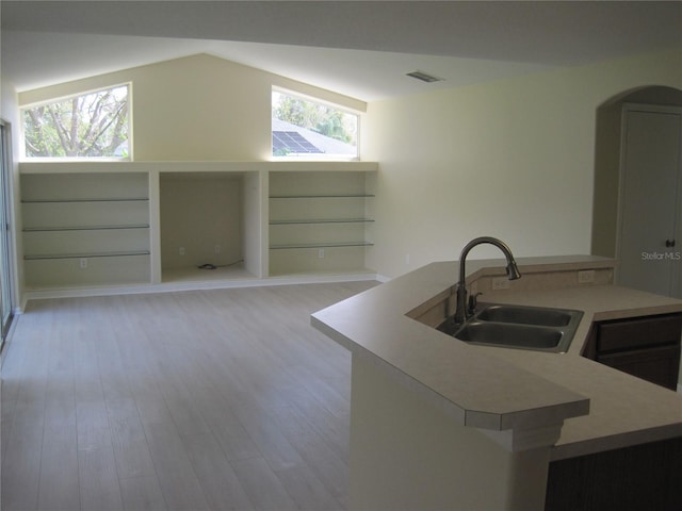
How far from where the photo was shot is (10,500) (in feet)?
9.69

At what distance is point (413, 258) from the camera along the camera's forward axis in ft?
26.0

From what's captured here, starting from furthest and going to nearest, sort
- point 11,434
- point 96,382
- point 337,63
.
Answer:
1. point 337,63
2. point 96,382
3. point 11,434

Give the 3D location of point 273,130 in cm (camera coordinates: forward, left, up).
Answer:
(877, 91, 168)

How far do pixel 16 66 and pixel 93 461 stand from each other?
388cm

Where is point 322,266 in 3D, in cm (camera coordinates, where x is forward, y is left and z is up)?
(923, 26, -16)

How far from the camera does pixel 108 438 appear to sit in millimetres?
3643

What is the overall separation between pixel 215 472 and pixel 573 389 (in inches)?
78.2

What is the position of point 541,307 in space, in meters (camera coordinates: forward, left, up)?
(3.02, -0.93, -0.24)

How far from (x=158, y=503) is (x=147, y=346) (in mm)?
2727

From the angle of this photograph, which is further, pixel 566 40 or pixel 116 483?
pixel 566 40

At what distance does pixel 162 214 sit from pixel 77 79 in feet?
6.48

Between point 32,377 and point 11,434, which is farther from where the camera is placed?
point 32,377

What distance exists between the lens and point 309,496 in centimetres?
302

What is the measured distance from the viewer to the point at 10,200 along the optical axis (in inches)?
254

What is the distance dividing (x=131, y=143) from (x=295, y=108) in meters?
2.21

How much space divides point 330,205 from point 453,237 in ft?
8.35

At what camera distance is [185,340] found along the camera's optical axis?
18.9 ft

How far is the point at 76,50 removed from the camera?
5629mm

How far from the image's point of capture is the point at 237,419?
3.92 meters

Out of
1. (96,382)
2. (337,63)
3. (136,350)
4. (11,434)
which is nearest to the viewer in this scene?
(11,434)

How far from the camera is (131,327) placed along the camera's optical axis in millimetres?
6207

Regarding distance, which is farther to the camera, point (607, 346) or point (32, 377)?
point (32, 377)
